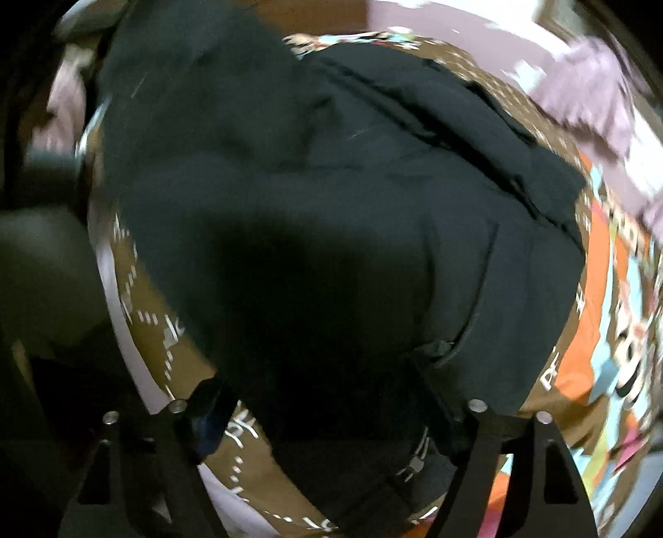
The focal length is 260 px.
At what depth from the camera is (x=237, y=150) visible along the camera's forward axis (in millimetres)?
173

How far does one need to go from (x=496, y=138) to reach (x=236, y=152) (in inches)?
10.93

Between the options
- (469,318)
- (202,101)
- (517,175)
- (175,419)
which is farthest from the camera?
(517,175)

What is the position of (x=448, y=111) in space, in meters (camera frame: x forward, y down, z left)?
(0.219, -0.203, -0.141)

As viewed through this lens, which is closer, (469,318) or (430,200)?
(469,318)

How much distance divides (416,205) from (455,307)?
78mm

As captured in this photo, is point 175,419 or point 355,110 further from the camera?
point 355,110

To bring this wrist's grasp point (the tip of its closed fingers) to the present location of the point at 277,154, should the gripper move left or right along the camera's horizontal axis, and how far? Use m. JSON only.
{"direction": "left", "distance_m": 0.042}

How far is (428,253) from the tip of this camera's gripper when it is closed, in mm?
92

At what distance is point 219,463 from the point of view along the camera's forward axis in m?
0.140

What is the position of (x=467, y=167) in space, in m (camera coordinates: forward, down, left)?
(0.198, -0.115, -0.134)

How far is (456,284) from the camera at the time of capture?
151 mm

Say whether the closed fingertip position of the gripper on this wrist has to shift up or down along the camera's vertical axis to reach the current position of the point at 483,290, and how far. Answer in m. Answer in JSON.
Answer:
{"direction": "up", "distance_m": 0.034}

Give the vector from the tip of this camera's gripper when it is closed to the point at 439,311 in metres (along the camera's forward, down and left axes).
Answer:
(0.016, -0.021, -0.067)

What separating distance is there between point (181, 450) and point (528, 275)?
235 mm

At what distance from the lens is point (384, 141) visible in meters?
0.208

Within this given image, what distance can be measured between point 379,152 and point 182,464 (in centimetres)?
24.2

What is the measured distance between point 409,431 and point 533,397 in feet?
0.501

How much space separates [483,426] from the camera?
0.060 m

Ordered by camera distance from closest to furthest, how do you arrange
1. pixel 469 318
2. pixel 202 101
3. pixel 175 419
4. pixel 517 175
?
pixel 175 419
pixel 469 318
pixel 202 101
pixel 517 175

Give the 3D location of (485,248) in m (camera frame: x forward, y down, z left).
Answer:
(0.162, -0.029, -0.118)

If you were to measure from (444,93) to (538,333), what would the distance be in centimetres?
28.4

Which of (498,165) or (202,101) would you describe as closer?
(202,101)

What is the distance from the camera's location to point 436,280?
0.495 feet

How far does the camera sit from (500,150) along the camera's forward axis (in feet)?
0.690

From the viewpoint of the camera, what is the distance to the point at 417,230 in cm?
16.3

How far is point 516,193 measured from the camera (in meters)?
0.203
